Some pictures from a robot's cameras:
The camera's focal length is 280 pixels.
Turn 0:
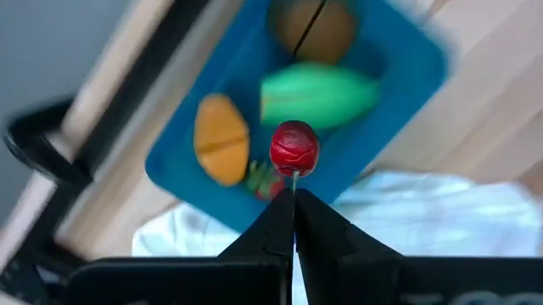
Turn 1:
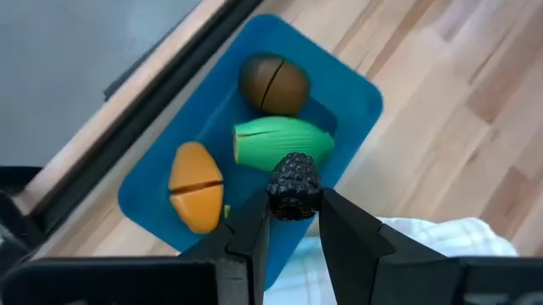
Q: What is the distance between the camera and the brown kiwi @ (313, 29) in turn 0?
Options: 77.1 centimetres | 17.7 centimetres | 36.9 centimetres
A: 17.7 centimetres
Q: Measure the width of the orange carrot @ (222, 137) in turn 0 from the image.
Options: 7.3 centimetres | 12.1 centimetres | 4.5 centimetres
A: 4.5 centimetres
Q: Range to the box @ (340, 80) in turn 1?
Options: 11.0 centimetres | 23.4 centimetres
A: 23.4 centimetres
